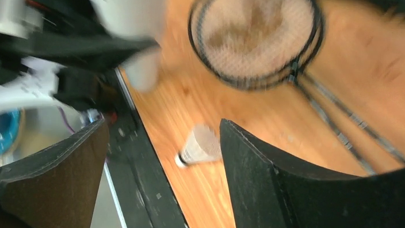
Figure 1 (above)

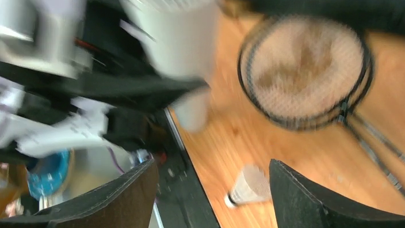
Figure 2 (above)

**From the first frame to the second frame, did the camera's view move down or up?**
up

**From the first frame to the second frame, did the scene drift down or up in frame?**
down

